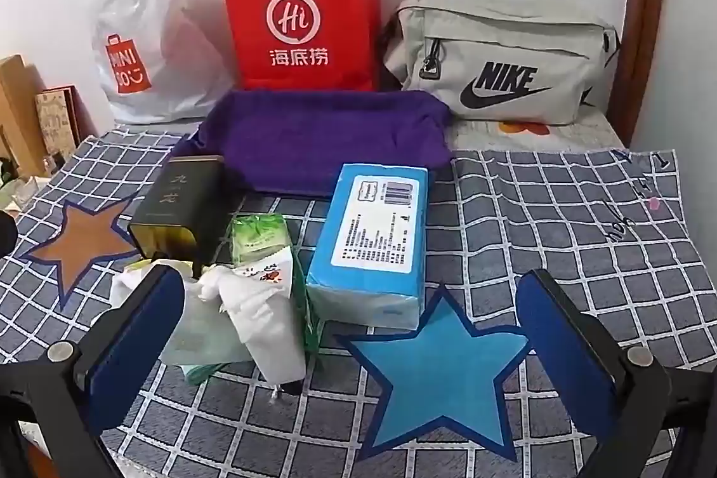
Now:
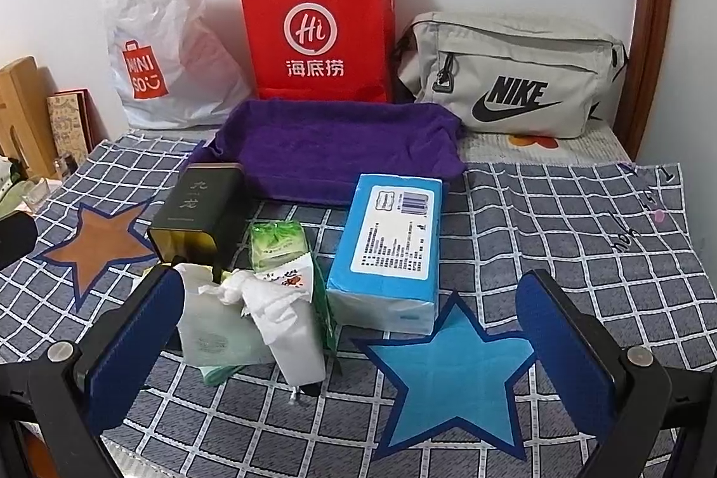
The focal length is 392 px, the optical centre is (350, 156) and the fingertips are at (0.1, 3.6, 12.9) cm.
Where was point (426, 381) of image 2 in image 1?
[412, 378]
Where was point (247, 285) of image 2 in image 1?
[223, 281]
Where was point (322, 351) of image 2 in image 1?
[303, 348]
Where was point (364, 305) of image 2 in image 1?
[345, 300]
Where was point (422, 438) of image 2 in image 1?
[407, 438]
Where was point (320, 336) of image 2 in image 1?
[300, 333]
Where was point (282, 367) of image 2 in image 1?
[260, 365]
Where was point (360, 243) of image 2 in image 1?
[341, 235]
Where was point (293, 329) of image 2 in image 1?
[270, 326]
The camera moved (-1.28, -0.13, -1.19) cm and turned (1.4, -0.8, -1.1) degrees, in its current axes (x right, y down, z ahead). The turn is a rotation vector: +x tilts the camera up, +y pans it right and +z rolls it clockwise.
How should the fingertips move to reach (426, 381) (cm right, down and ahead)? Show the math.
Match in image 1: (412, 378)
Lens distortion: too large to triangulate
Estimated depth ~ 27.4 cm
Right of the camera ~ 6.1 cm
Down from the camera ~ 18.0 cm
Offset = (right, down, depth) - fingertips = (6.1, 18.0, 27.4) - (0.1, 3.6, 12.9) = (6.0, 14.4, 14.5) cm
Between the fingers? no
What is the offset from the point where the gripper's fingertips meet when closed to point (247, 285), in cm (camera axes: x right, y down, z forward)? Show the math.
Match in image 1: (223, 281)
Lens distortion: too large to triangulate
Estimated depth ~ 28.1 cm
Right of the camera ~ -7.9 cm
Down from the camera ~ 9.8 cm
Offset = (right, down, depth) - fingertips = (-7.9, 9.8, 28.1) - (0.1, 3.6, 12.9) = (-8.0, 6.2, 15.2) cm
Between the fingers? no
